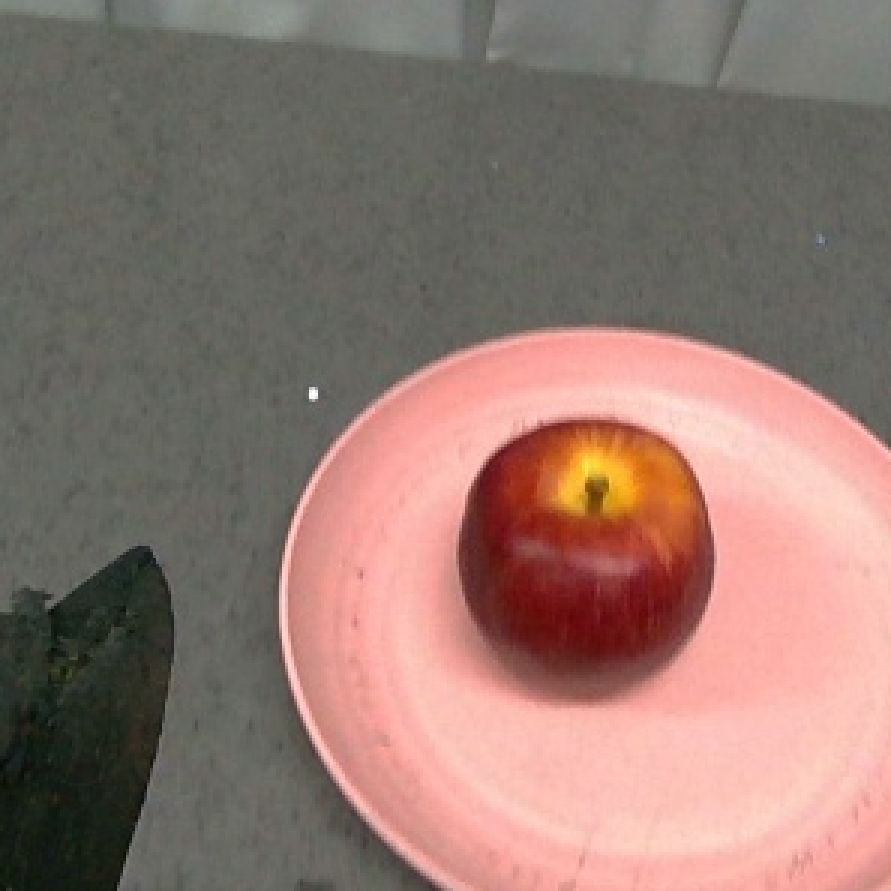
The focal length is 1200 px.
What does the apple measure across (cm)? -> 7 cm
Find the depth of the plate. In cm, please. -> 38 cm
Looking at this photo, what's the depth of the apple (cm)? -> 34 cm
